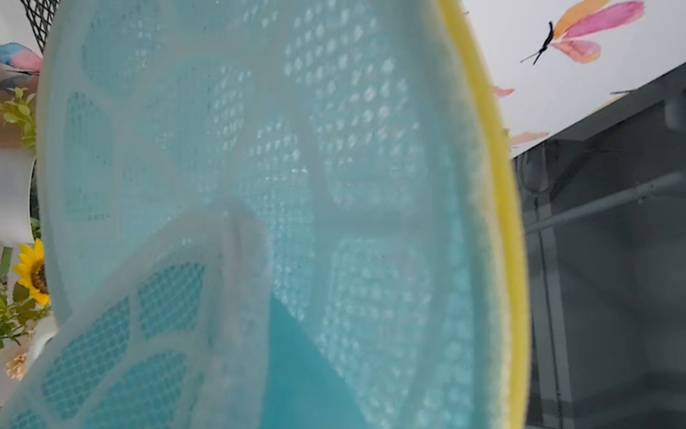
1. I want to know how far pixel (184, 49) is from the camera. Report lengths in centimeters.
12.4 cm.
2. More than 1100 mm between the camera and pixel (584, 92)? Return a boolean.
False
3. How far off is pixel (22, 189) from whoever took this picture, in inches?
18.5 in.
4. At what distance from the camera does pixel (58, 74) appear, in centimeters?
15.1 cm.
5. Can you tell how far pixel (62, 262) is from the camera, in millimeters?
172 mm.
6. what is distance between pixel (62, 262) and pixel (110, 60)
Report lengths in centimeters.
8.3 cm.
